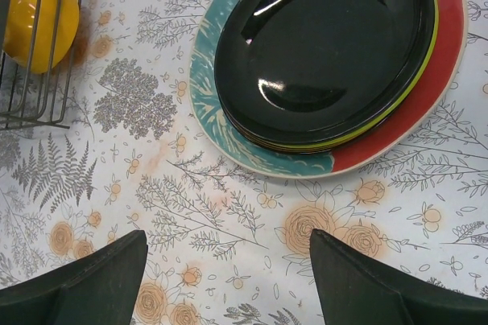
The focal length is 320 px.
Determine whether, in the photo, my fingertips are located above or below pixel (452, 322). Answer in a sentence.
The fingertips appear above pixel (452, 322) in the photo.
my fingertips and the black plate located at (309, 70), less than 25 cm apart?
Yes.
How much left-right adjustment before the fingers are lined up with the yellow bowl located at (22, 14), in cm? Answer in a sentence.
That's 22.4 cm to the left.
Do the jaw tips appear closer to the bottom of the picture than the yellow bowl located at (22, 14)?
Yes.
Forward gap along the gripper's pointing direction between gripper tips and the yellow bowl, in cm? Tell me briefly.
Close to 28.4 cm.
